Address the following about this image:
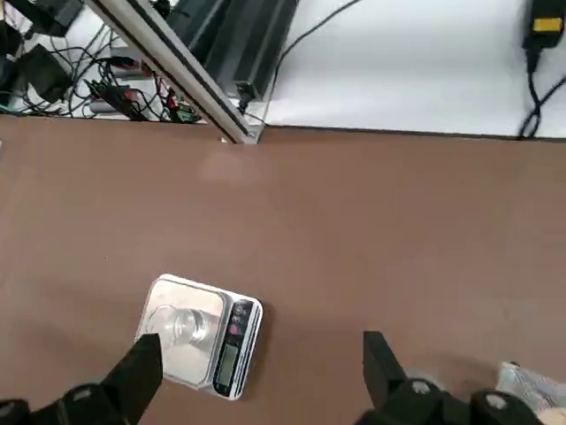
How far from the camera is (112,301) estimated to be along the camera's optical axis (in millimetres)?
630

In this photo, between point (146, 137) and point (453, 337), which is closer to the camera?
point (453, 337)

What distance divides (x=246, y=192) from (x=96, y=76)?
0.55 meters

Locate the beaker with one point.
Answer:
(183,326)

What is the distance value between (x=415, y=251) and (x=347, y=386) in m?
0.21

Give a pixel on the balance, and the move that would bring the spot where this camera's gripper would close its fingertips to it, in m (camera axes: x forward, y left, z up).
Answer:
(232, 350), offset (0.354, 0.069, -0.149)

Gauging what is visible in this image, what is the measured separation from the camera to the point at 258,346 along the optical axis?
520mm

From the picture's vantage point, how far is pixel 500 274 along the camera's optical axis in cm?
44.4

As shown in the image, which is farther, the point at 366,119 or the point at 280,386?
the point at 366,119

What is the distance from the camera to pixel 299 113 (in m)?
0.62

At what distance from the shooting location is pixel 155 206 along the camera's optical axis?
2.167 ft

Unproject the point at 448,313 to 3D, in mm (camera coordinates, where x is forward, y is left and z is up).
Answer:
(450, -218, -132)

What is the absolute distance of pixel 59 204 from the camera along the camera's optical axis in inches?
29.53

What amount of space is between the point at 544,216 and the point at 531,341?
161 mm

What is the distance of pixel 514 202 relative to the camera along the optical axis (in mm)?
463

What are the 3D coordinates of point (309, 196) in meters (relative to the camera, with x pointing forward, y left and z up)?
(0.563, -0.042, 0.029)

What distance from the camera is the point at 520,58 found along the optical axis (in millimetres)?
521

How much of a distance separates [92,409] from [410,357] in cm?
44.4

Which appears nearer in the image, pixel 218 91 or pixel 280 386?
pixel 280 386
